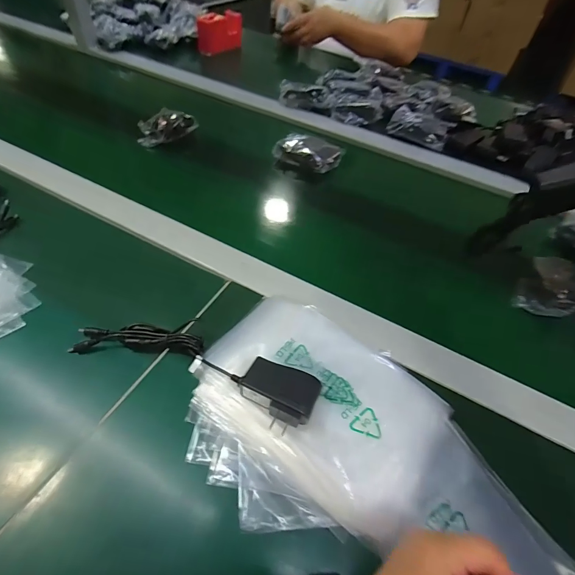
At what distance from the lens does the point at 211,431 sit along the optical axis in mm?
355

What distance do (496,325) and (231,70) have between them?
40.62 inches

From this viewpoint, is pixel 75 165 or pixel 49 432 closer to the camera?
pixel 49 432

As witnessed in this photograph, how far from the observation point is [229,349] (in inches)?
15.60

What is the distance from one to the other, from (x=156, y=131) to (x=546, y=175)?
2.043ft

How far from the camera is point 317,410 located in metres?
0.357

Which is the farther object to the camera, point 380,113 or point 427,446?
point 380,113

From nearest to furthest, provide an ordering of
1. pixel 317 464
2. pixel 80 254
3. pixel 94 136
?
pixel 317 464, pixel 80 254, pixel 94 136

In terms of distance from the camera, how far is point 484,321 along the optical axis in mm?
501

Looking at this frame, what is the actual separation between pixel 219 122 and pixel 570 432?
2.495ft

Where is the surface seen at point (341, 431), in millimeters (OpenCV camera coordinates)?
(52, 139, 344)

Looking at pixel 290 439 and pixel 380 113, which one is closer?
pixel 290 439

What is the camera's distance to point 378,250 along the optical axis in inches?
24.43

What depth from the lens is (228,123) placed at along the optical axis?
0.747 m

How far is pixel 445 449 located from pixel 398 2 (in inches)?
47.10

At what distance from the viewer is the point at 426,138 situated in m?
0.734

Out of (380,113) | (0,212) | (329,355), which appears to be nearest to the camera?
(329,355)

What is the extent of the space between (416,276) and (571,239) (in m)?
0.256

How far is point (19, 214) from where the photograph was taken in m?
0.527

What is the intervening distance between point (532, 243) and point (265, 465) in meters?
0.550

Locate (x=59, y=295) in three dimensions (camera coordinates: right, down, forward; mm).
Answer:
(-354, 12, 555)

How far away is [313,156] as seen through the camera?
0.665m

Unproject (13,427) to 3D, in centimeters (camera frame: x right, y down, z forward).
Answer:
(-38.9, 20.0, 50.8)
